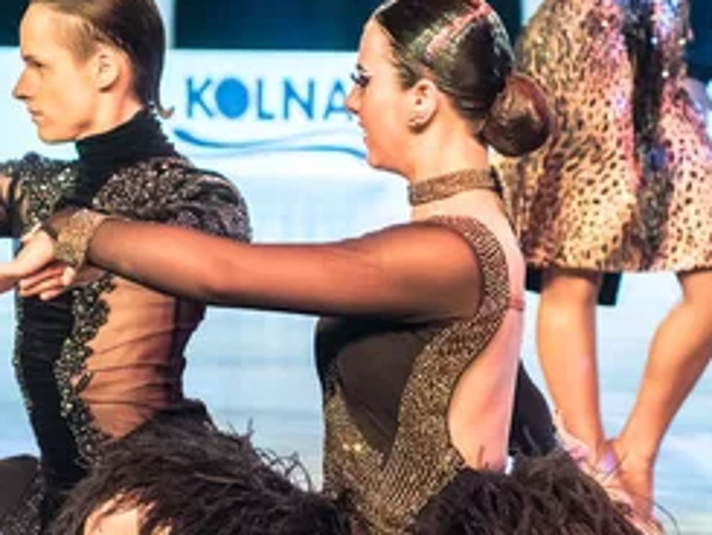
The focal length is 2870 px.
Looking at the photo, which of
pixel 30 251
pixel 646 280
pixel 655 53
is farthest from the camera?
pixel 646 280

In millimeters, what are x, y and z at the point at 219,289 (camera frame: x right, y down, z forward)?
(-142, 23, 2984)

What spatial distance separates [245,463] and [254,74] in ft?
36.2

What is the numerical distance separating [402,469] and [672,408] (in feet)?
7.97

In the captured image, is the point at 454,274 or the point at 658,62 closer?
the point at 454,274

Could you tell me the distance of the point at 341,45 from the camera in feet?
57.4

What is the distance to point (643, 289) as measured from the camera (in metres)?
10.0

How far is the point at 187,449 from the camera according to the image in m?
3.26

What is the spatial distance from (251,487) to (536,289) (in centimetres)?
238

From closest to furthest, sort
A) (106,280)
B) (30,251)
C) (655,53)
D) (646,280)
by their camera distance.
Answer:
(30,251) → (106,280) → (655,53) → (646,280)

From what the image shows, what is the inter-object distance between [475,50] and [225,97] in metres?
11.1

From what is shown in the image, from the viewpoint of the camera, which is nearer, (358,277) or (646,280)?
(358,277)

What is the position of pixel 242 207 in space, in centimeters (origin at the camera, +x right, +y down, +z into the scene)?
(-14, -7, 353)

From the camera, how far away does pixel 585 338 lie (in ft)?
18.0

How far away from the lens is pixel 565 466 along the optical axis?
3.25 m

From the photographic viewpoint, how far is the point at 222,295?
2988mm

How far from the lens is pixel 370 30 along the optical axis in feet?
10.7

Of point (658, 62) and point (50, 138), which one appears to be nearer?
point (50, 138)

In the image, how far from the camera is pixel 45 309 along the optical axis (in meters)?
3.58

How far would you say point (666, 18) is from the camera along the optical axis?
18.3ft

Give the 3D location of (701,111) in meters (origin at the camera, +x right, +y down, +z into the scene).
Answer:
(0.69, -0.31, 5.75)

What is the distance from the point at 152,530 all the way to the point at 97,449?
0.37 m

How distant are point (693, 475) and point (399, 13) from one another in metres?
3.15
